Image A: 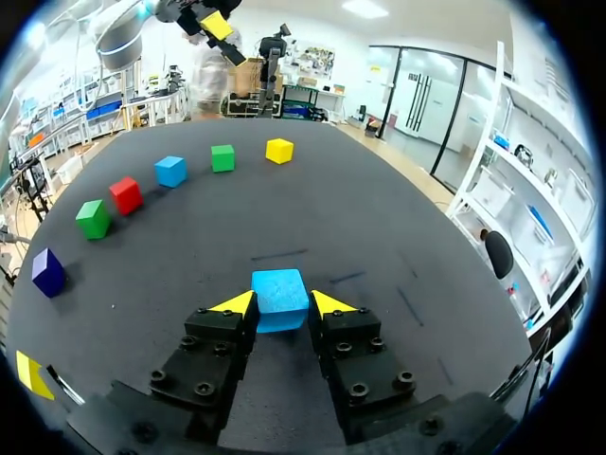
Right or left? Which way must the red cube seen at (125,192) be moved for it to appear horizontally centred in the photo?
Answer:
right
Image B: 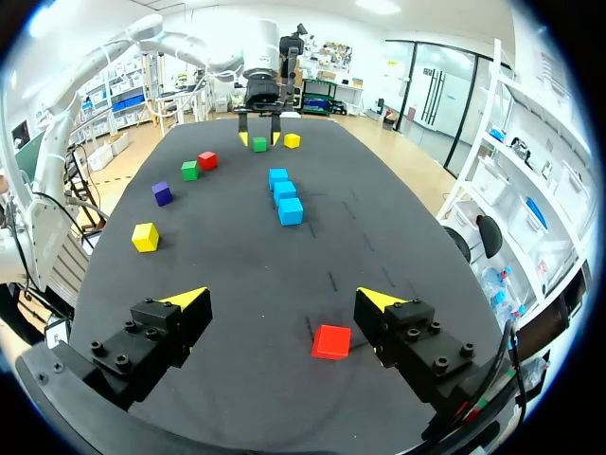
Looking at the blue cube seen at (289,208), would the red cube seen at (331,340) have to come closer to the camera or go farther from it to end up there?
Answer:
farther
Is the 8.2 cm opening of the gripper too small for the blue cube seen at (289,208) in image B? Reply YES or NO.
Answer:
NO
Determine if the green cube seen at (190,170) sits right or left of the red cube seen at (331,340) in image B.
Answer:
left
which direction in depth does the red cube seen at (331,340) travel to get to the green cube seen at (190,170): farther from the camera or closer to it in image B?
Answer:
farther
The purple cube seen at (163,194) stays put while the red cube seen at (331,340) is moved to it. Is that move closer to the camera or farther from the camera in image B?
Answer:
farther
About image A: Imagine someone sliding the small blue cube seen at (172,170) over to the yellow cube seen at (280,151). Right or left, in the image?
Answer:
right
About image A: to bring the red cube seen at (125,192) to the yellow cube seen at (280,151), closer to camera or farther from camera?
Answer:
farther
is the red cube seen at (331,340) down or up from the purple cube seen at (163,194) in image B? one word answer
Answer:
down
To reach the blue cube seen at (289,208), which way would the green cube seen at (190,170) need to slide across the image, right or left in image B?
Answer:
right
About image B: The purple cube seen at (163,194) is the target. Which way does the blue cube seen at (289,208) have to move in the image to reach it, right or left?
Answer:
left
